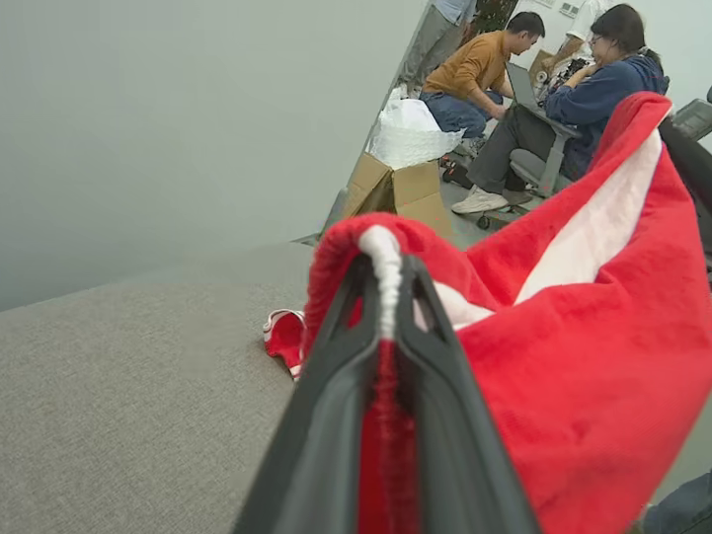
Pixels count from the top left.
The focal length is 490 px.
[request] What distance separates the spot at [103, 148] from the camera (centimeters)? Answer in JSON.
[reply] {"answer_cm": 78.5}
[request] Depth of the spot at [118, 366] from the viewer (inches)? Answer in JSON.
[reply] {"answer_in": 17.6}
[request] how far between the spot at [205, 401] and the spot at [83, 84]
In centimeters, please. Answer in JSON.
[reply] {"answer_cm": 53.3}
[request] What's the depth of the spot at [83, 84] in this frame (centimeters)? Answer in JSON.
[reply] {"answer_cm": 70.3}
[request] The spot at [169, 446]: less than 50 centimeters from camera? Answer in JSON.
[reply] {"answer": true}
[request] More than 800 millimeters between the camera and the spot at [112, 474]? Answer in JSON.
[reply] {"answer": false}
